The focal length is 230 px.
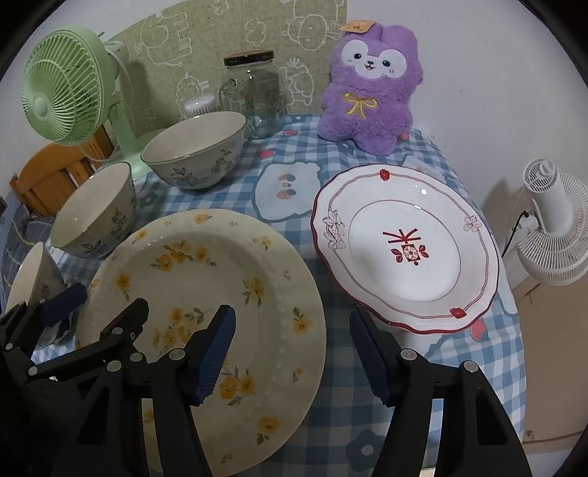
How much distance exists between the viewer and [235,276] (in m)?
0.166

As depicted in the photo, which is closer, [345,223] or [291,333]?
[291,333]

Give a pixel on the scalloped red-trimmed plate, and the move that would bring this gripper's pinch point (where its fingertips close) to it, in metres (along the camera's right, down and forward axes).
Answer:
(408, 246), offset (0.105, -0.042, 0.057)

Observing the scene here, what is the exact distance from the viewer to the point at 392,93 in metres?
0.217

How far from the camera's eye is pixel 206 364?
75 mm

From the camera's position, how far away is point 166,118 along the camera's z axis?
362 millimetres

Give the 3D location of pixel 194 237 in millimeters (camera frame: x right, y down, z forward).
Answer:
(-81, -12, 176)

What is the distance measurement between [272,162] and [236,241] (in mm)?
153

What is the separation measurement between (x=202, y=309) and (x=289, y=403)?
0.318 ft

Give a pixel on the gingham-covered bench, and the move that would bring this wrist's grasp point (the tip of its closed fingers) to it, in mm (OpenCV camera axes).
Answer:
(331, 415), offset (24, 69, -11)

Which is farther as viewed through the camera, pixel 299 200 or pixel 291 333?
pixel 299 200

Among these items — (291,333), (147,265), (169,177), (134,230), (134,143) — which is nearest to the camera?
(291,333)

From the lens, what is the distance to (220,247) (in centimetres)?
17.2

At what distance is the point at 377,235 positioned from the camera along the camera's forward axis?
0.639 feet

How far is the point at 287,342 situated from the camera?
0.120 metres

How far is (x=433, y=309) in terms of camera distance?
5.33 inches

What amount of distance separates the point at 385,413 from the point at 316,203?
6.63 inches

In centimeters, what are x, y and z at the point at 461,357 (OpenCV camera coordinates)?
(13.5, 8.4, 12.7)

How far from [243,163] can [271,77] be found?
138mm
